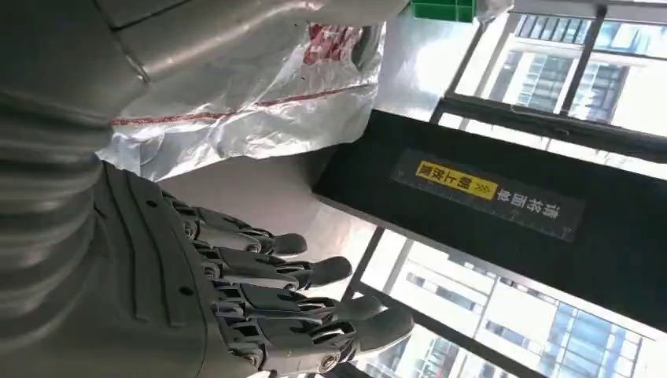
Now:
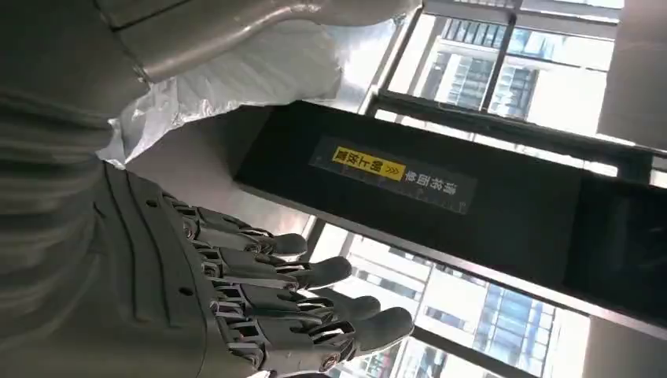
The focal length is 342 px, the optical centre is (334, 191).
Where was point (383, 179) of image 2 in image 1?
[472, 197]
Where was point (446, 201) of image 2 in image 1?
[546, 225]
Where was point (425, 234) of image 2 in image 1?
[519, 261]
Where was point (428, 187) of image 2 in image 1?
[524, 208]
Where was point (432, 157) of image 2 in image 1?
[529, 176]
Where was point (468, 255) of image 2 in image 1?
[571, 288]
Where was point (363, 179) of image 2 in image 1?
[449, 196]
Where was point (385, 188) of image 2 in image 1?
[473, 207]
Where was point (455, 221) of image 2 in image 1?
[556, 249]
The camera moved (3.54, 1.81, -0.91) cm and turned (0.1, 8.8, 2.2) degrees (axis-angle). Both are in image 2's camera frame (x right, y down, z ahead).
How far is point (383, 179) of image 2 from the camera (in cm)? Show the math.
Match in image 1: (472, 197)
Lens distortion: small
Corrected for the turn = (472, 197) rotated by (-0.1, -8.8, -2.2) degrees = (414, 193)
Disparity in x = 414 - 383 = 31 px
Pixels from centre = 414 - 334 = 80 px
Depth = (focal length × move right - pixels from centre × move ahead) / disparity = (342 × 3.54 - 80 × (-0.91)) / 31 = (1210.68 - (-72.8)) / 31 = 1283.48 / 31 = 41.4 cm
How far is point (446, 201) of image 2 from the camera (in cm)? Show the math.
Match in image 1: (546, 225)
Lens distortion: small
Corrected for the turn = (546, 225) rotated by (-0.1, -8.8, -2.2) degrees = (480, 216)
Disparity in x = 480 - 446 = 34 px
Pixels from centre = 480 - 334 = 146 px
Depth = (focal length × move right - pixels from centre × move ahead) / disparity = (342 × 3.54 - 146 × (-0.91)) / 34 = (1210.68 - (-132.86)) / 34 = 1343.54 / 34 = 39.5 cm
